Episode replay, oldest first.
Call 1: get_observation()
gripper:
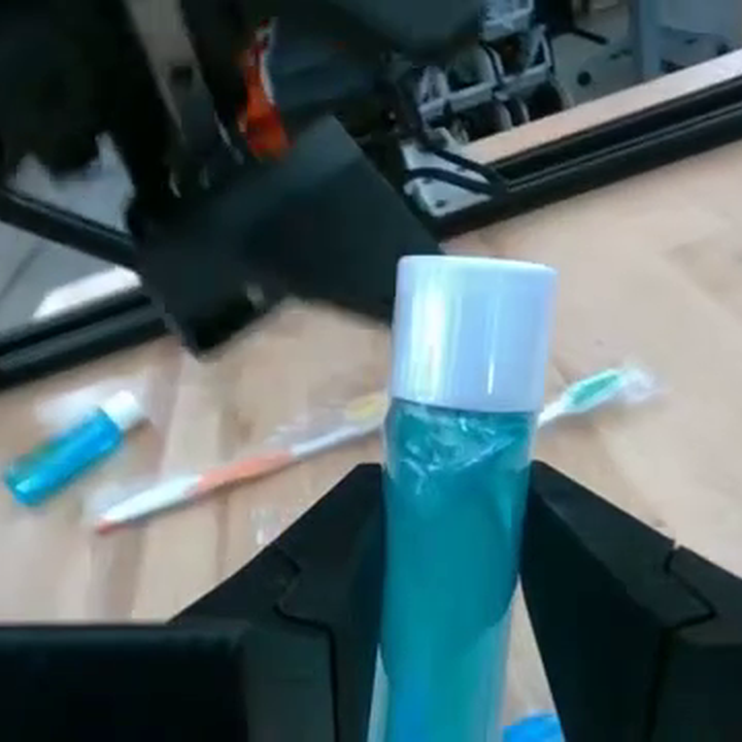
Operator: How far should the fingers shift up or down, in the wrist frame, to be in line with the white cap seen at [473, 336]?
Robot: 2.9 cm up
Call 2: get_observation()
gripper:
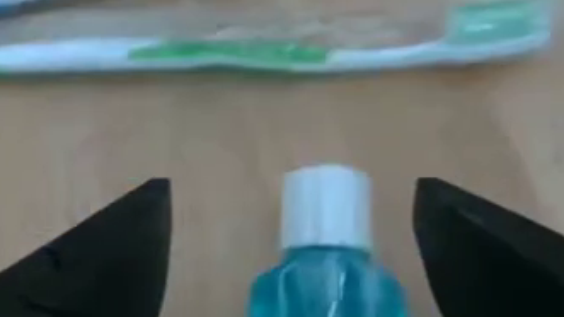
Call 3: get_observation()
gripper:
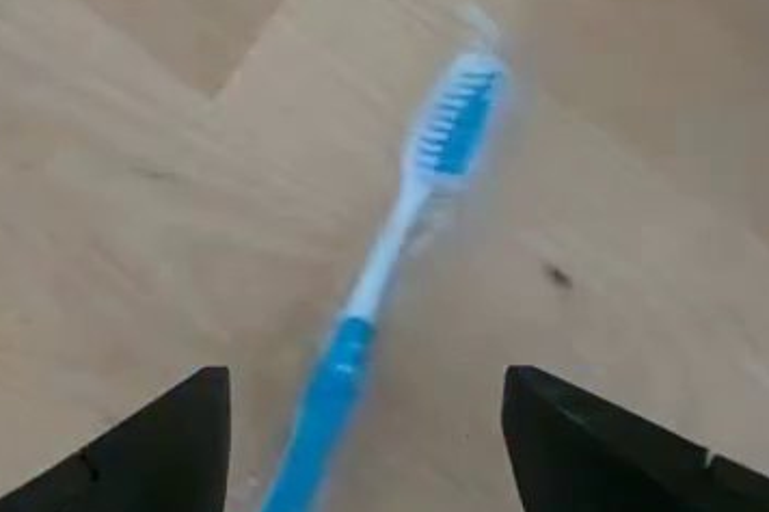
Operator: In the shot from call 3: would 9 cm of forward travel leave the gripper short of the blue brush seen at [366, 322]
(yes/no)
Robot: no
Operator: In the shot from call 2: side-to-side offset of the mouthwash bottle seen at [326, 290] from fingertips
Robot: 0.6 cm to the right
